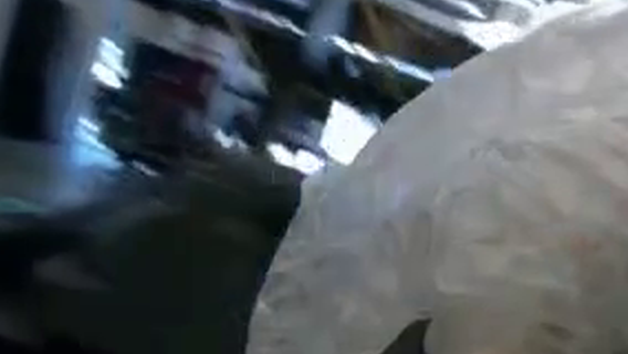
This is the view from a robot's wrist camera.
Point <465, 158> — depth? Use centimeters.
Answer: Approximately 9.6 centimeters
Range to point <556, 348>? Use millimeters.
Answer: Approximately 74 millimeters
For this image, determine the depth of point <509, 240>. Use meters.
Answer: Approximately 0.083 meters
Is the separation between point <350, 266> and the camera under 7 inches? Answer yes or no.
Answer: Yes
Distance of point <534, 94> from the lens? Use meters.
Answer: Approximately 0.099 meters
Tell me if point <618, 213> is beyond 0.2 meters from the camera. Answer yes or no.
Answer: No
